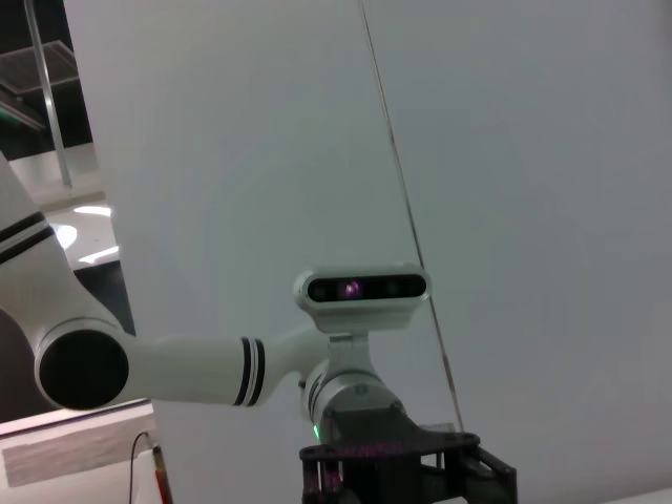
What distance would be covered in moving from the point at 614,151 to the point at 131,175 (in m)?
0.56

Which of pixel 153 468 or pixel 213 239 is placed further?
pixel 153 468

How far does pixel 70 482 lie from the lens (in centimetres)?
228.7

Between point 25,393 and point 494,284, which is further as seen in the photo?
point 25,393

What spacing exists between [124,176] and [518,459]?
0.56 metres

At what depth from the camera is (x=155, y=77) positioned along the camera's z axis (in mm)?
765

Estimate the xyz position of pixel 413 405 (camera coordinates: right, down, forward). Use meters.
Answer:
(0.080, 0.174, 0.731)

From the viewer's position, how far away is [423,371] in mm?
732

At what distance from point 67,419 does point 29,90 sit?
137.0 centimetres

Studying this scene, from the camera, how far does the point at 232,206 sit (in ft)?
2.46

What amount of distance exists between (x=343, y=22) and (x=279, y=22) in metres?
0.08

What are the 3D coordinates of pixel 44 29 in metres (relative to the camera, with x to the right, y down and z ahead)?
(-1.115, -0.838, 2.394)

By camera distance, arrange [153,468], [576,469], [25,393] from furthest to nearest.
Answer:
[25,393] → [153,468] → [576,469]

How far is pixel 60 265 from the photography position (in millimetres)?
438

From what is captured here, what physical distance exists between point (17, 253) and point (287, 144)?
0.39 m

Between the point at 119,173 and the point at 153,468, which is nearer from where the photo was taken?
the point at 119,173

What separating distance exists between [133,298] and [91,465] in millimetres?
1894

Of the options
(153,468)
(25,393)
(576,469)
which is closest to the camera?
(576,469)

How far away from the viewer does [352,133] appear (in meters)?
0.75

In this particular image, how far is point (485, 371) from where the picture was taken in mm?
730

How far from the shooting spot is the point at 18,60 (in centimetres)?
245.2

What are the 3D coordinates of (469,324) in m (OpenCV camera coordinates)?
(0.145, 0.082, 0.733)

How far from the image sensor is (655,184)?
72.8cm
